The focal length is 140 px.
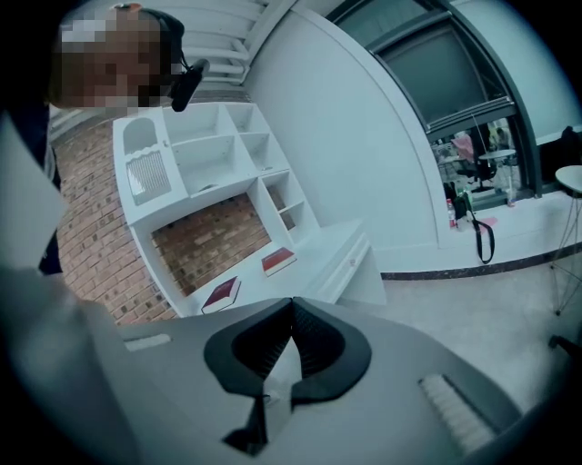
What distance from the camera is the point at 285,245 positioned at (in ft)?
2.958

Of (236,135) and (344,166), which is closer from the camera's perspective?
(236,135)

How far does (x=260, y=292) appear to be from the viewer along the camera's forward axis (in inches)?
20.04

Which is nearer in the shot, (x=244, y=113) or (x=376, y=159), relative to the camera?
(x=376, y=159)

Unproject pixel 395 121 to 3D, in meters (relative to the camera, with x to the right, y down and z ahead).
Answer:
(0.621, -0.660, 0.591)

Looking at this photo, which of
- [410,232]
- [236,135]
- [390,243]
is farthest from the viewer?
[390,243]

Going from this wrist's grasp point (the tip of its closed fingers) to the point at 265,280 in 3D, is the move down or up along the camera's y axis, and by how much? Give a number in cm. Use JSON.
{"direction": "down", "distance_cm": 18.2}

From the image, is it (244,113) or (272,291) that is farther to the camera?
(244,113)

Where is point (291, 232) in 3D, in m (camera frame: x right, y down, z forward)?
(-0.015, 0.031, 1.142)

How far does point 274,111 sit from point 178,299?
65.97 inches

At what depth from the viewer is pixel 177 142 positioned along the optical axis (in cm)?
67.8

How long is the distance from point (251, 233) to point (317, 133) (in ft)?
3.111

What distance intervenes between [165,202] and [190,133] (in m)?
0.676

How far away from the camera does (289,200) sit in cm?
108.4

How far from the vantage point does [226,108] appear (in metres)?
0.733

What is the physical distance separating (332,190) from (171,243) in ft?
4.025

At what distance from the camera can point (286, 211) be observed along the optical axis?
1173 mm

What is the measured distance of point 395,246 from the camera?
94.1 cm

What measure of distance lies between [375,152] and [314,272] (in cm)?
86.3

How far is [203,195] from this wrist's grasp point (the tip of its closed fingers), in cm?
70.0

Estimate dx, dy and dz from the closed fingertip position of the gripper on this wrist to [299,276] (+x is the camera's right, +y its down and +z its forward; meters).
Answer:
(0.031, 0.127, 0.398)

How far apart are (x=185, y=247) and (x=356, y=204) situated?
1245mm

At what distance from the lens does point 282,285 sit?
0.493 meters

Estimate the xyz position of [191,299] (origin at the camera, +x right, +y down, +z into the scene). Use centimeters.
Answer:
(-57.7, 39.8, 62.5)

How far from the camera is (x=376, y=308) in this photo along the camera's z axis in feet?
2.939

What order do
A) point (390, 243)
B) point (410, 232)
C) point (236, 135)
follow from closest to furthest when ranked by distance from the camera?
point (236, 135) → point (410, 232) → point (390, 243)

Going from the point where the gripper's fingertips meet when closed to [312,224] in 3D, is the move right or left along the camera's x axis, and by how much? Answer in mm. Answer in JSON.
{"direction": "right", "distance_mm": 152}
